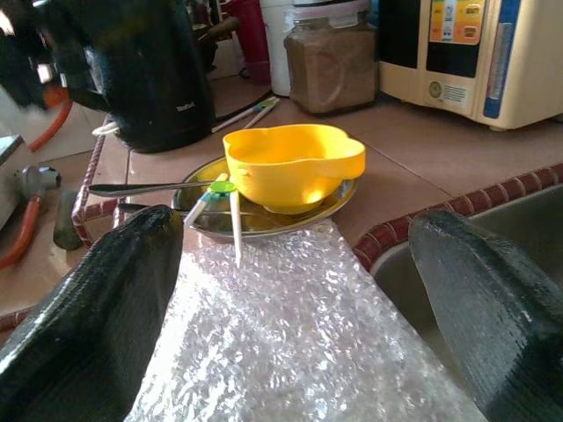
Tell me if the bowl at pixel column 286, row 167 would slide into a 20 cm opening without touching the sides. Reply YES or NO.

YES.

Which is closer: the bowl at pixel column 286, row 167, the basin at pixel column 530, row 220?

bowl

